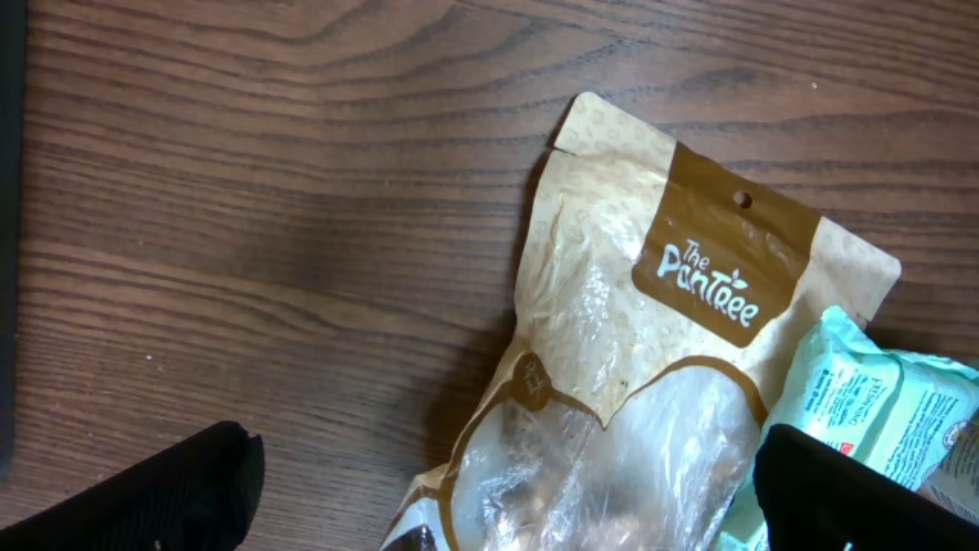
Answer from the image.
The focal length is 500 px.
depth at the tan Pantree snack bag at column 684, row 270: 0.182 metres
depth at the teal wipes pack: 0.181 metres
the teal wipes pack side-to-side offset from the jaws: 0.145 metres right
